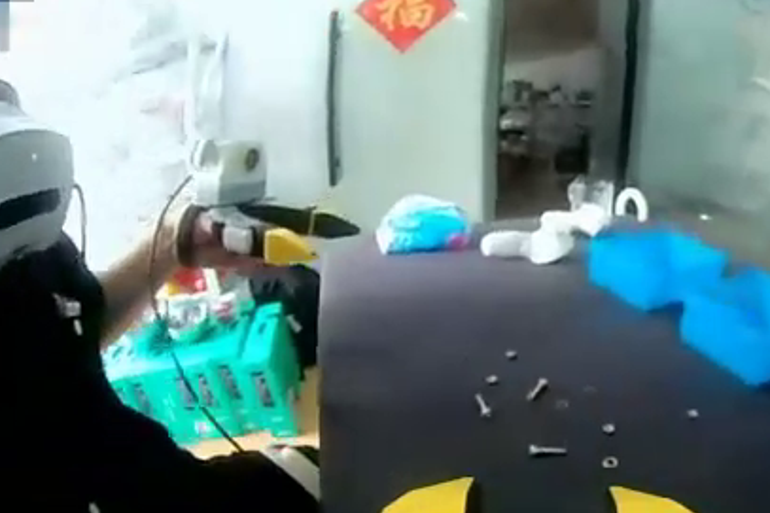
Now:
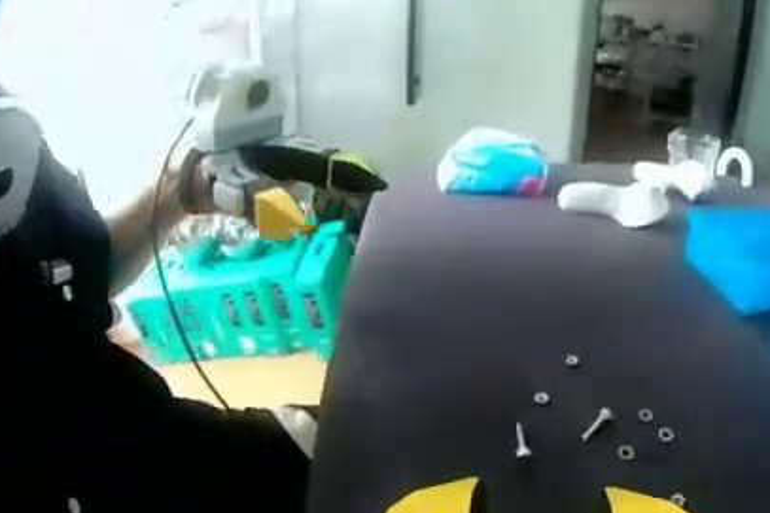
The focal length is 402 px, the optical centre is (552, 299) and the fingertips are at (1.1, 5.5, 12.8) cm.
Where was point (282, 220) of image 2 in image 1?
[293, 252]
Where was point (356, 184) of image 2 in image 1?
[334, 231]
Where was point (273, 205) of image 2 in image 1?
[284, 239]
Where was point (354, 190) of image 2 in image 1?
[330, 237]
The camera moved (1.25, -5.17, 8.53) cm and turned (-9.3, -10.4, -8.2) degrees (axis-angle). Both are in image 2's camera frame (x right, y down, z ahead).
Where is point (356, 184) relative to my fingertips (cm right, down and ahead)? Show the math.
In image 1: (334, 231)
Lens distortion: too large to triangulate
Depth ≈ 27.8 cm
Right of the camera ≈ -15.3 cm
Down from the camera ≈ -8.9 cm
Offset = (right, down, depth) − fingertips = (-15.3, -8.9, 27.8) − (1.1, 5.5, 12.8) = (-16.4, -14.4, 15.0) cm
Between the fingers? no
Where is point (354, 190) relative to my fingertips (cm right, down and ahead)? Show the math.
In image 1: (330, 237)
Lens distortion: too large to triangulate
Depth ≈ 28.1 cm
Right of the camera ≈ -15.6 cm
Down from the camera ≈ -8.6 cm
Offset = (right, down, depth) − fingertips = (-15.6, -8.6, 28.1) − (1.1, 5.5, 12.8) = (-16.7, -14.1, 15.3) cm
Between the fingers? no
